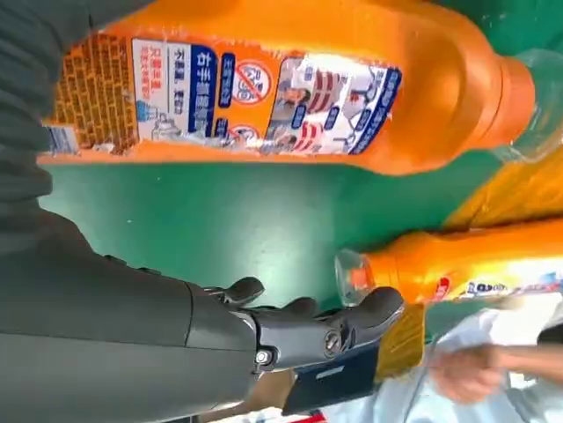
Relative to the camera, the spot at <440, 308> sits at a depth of 693 millimeters.
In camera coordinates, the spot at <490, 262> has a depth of 353 millimeters.
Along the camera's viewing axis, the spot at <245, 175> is 280 millimeters out.
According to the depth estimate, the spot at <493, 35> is 193 millimeters from the camera.
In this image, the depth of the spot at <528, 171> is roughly 314 millimeters.
